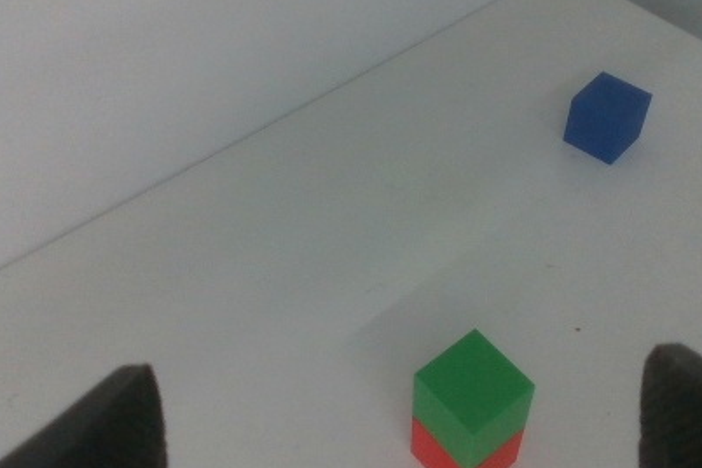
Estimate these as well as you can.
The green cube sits 438 mm from the camera.
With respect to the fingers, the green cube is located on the right.
